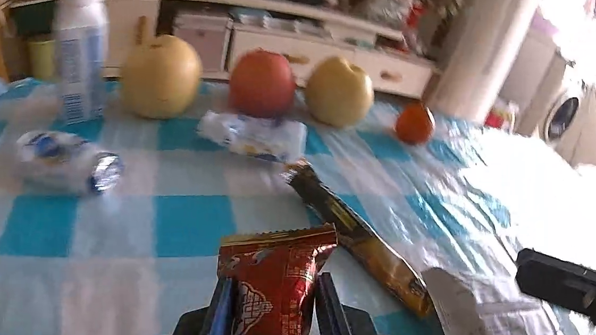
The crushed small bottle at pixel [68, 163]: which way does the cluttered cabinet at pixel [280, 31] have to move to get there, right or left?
Left
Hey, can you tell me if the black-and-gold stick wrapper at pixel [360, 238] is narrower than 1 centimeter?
No
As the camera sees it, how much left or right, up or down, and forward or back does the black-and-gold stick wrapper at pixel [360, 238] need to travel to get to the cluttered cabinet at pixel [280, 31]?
Left by 3.6 centimeters, then up by 73.3 centimeters, then forward by 99.6 centimeters
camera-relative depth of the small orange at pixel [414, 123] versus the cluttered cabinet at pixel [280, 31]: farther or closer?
Closer
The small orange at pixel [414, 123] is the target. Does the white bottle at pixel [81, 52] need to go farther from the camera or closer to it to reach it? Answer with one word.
Farther
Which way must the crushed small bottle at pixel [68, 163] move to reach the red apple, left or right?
Right
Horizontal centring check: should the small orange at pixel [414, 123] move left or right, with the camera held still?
Left
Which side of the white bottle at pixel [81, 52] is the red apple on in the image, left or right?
Right
